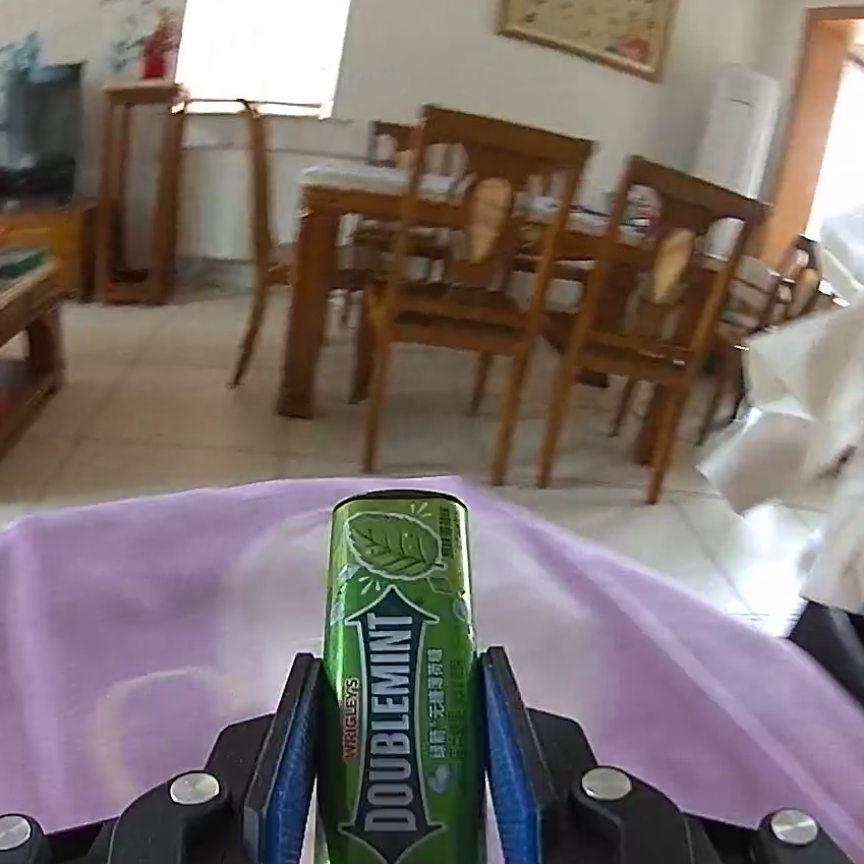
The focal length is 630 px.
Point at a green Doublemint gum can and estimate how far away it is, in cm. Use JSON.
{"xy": [401, 753], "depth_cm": 10.7}
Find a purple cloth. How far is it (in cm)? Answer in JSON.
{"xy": [67, 661], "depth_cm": 22.0}
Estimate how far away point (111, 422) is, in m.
1.843
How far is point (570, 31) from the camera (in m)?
2.620
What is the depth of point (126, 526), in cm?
28.5
